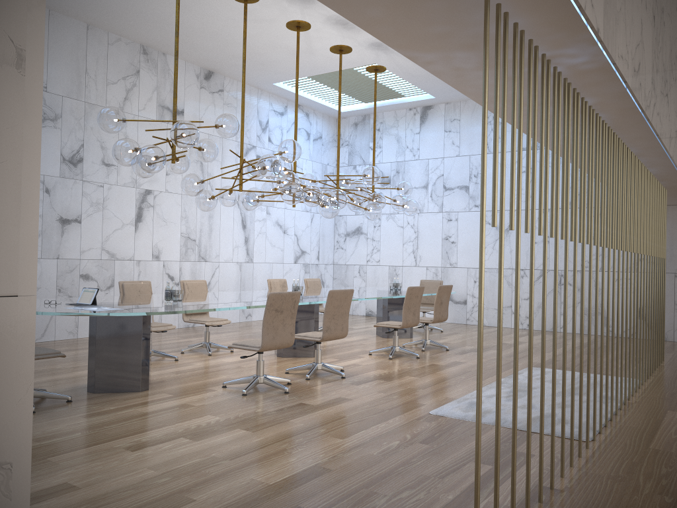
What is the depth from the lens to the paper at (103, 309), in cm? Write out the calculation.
Edges: (80, 308), (121, 308)
Real size parallel to the image plane ≈ 35.5 cm
Size in the image = 121 − 80 = 41 px
Focal length ≈ 590 px
Depth = focal length × real size / size in the image = 590 × 35.5 / 41 = 510.9 cm
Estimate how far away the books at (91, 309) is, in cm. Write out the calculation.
Edges: (76, 309), (115, 308)
Real size parallel to the image plane ≈ 35.0 cm
Size in the image = √((115 − 76)² + (309 − 308)²) = 39 px
Depth = focal length × real size / size in the image = 590 × 35.0 / 39 = 529.5 cm
